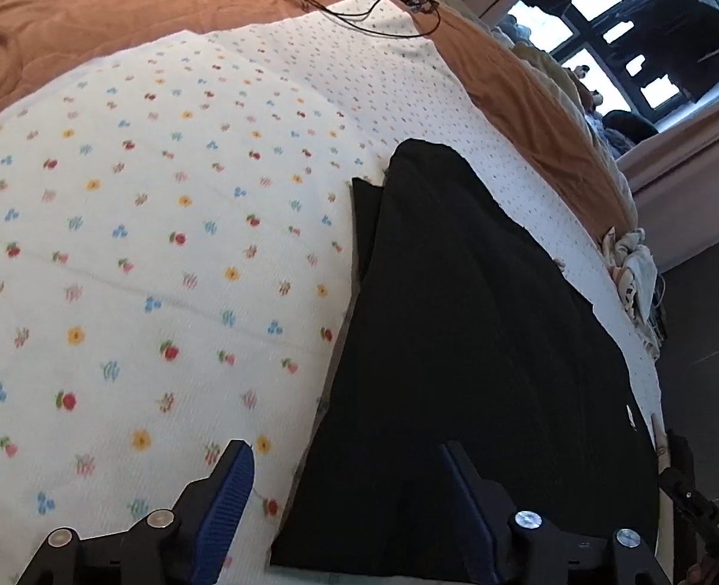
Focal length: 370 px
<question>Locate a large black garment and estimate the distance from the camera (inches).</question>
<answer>(464, 366), 8.1 in</answer>
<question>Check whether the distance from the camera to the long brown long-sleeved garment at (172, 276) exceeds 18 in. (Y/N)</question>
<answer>I don't see the long brown long-sleeved garment anywhere in the frame.</answer>
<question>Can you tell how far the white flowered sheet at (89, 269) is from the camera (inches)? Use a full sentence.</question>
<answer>The distance between the camera and the white flowered sheet at (89, 269) comes out to 4.6 in.</answer>
